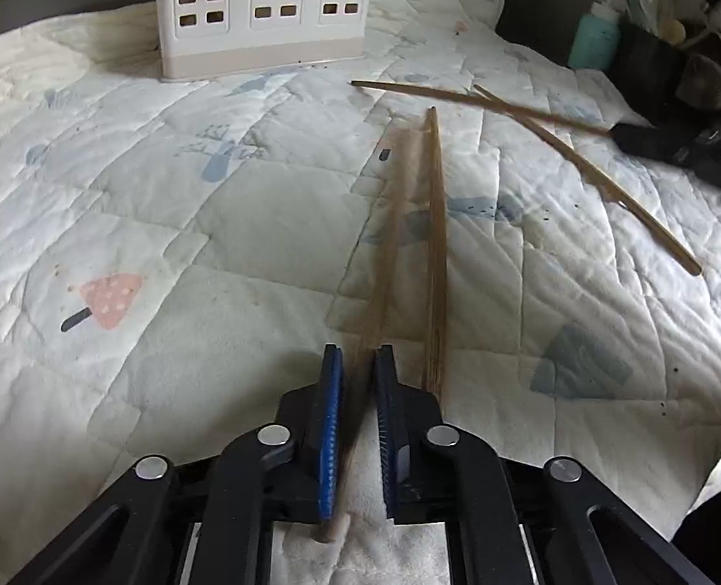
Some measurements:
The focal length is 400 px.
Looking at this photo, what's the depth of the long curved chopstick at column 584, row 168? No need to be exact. That's 24 cm.
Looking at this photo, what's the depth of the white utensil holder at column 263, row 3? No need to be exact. That's 25 cm.
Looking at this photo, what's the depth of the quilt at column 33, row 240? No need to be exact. That's 15 cm.
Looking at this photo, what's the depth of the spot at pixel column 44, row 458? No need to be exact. That's 9 cm.
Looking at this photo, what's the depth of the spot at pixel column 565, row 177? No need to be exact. That's 23 cm.
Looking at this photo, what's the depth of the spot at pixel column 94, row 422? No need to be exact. That's 10 cm.
